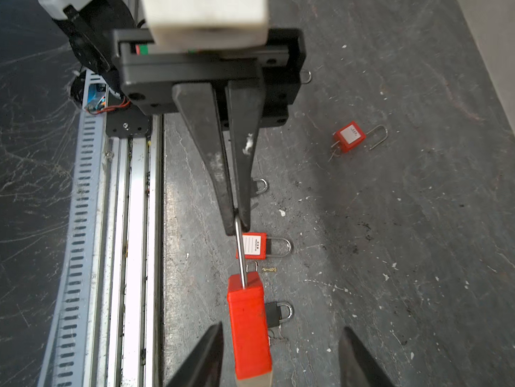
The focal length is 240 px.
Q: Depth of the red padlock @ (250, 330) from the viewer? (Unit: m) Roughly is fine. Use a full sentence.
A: The range from the camera to the red padlock @ (250, 330) is 0.13 m.
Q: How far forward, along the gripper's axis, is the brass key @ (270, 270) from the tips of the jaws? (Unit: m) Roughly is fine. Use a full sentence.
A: Moving straight along its axis, the tool tip reaches the level of the brass key @ (270, 270) after 0.23 m.
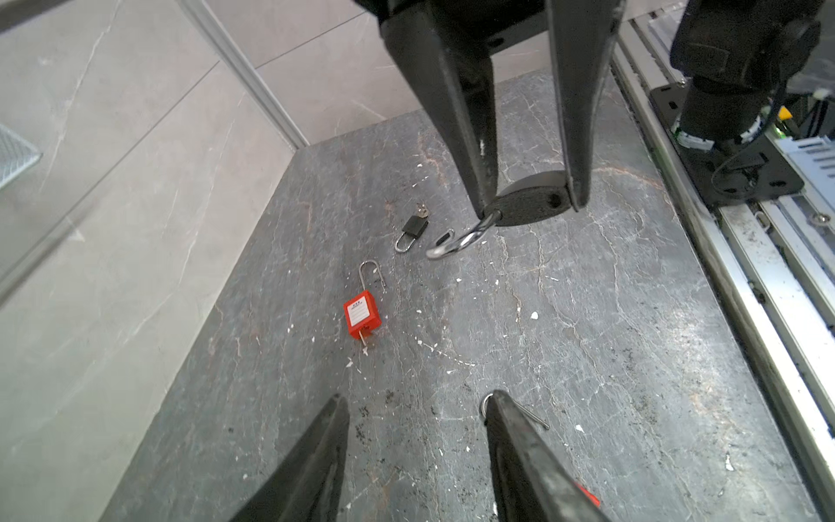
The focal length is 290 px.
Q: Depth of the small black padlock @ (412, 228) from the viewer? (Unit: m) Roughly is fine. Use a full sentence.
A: The range from the camera to the small black padlock @ (412, 228) is 0.44 m.
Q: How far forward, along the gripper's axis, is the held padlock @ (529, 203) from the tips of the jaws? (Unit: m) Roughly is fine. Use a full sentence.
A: Moving straight along its axis, the tool tip reaches the level of the held padlock @ (529, 203) after 0.04 m.
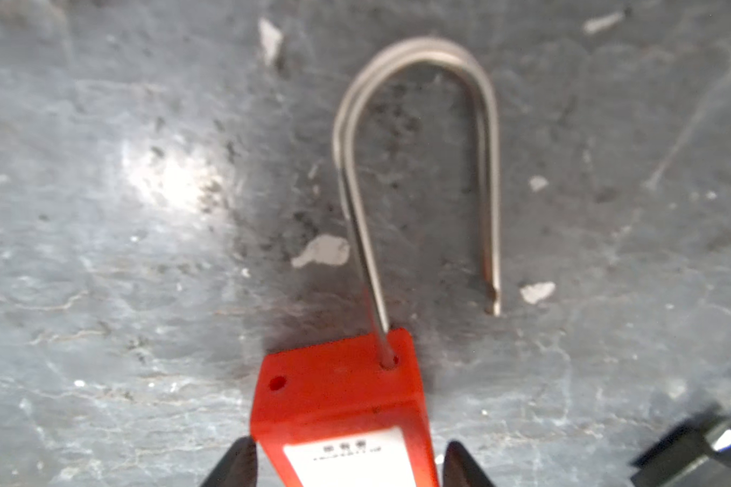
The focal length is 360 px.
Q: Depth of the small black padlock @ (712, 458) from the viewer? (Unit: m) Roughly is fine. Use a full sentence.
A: The range from the camera to the small black padlock @ (712, 458) is 0.11 m.
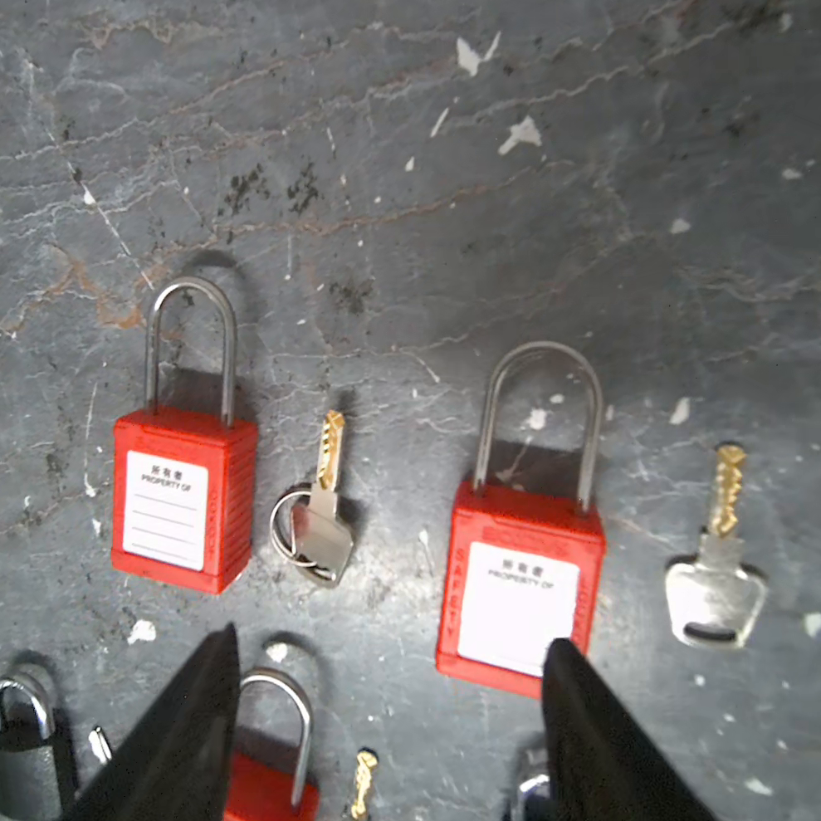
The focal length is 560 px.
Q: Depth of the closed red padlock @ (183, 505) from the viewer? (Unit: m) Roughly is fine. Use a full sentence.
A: The range from the camera to the closed red padlock @ (183, 505) is 0.17 m.
